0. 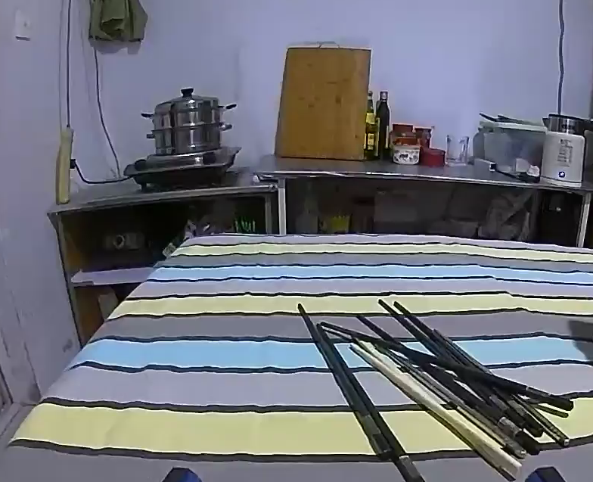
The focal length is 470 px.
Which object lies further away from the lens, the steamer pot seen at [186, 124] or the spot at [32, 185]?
the steamer pot seen at [186, 124]
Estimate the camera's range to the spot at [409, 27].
165 centimeters
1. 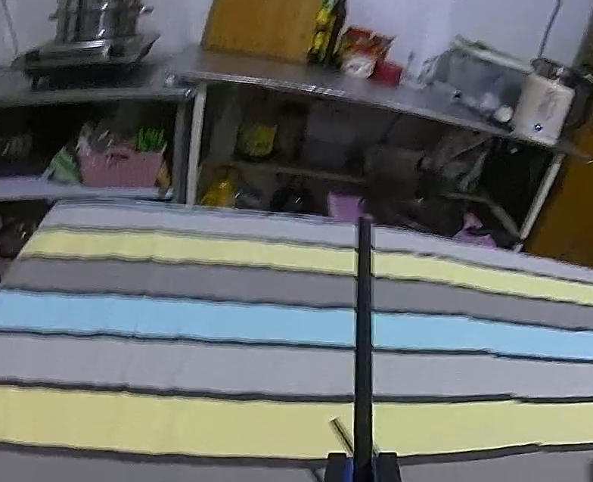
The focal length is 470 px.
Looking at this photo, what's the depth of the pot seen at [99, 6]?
100 centimeters
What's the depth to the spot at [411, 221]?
132 centimeters
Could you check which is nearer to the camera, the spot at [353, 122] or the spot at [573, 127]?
the spot at [573, 127]
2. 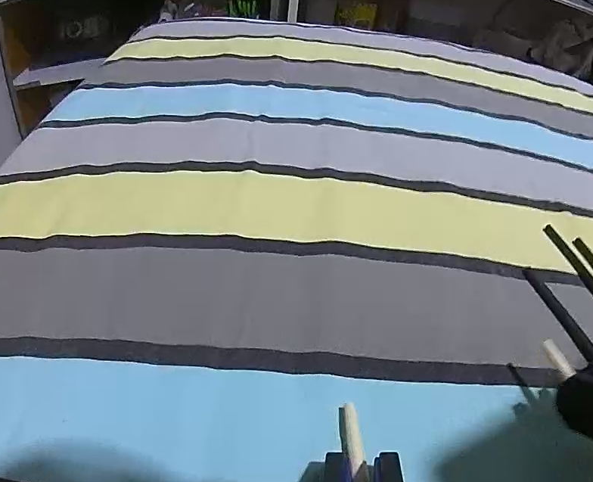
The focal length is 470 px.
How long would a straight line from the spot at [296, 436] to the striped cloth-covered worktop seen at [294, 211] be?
10 centimeters
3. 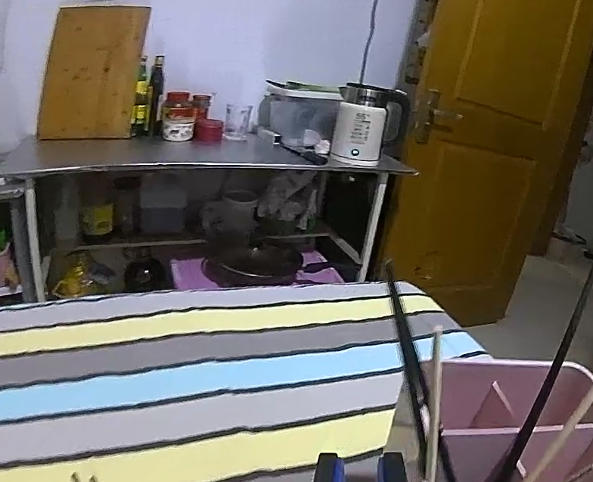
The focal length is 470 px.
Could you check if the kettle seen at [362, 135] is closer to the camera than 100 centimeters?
no
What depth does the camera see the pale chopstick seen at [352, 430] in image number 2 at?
12 centimeters
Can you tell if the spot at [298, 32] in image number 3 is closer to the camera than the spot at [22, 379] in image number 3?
no
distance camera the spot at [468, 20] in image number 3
136 centimeters
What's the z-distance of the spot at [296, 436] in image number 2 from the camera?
12 centimeters
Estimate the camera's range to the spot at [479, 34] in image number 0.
164 centimeters
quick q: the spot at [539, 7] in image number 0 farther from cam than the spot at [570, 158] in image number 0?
yes
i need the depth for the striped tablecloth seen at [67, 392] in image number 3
39 centimeters
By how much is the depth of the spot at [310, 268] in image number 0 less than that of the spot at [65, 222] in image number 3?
76 centimeters
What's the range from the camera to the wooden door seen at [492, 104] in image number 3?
154 centimeters
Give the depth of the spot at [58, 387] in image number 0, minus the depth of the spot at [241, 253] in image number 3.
-110 centimeters
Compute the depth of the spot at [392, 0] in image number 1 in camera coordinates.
136 centimeters
